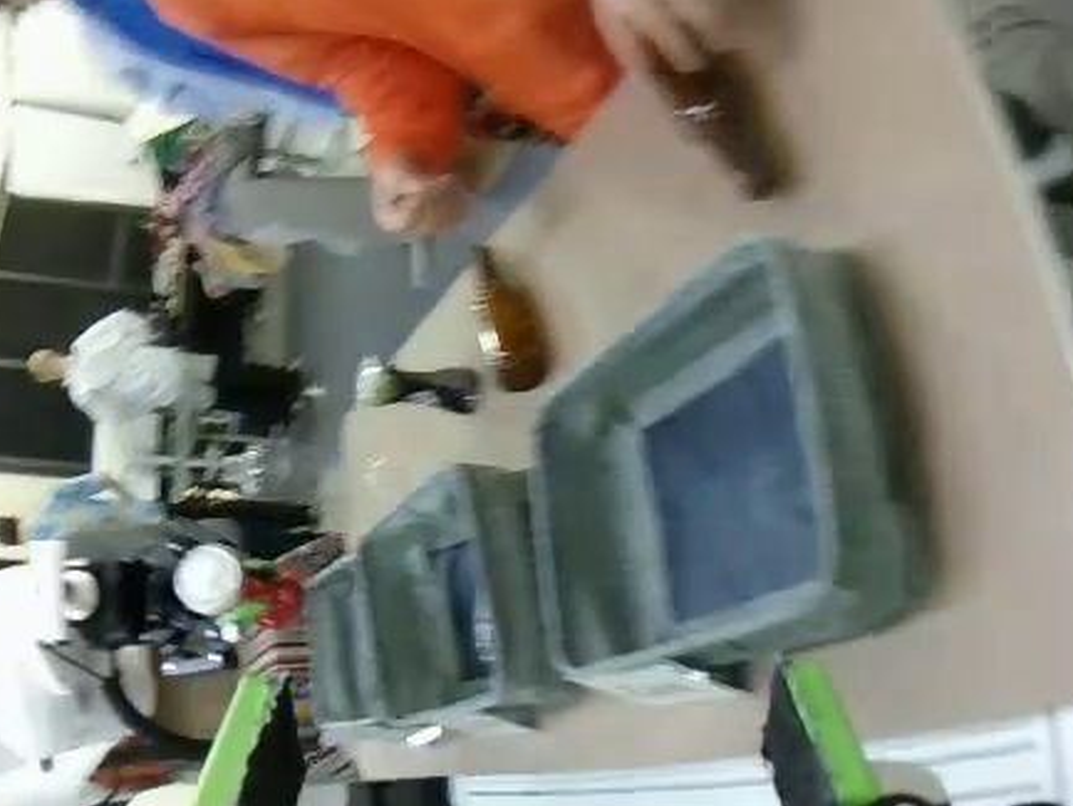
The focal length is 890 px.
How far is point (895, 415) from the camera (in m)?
0.477
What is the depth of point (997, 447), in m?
0.424
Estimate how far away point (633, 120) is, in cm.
76.9
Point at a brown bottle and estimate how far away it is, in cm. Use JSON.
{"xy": [511, 338], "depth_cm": 87.7}
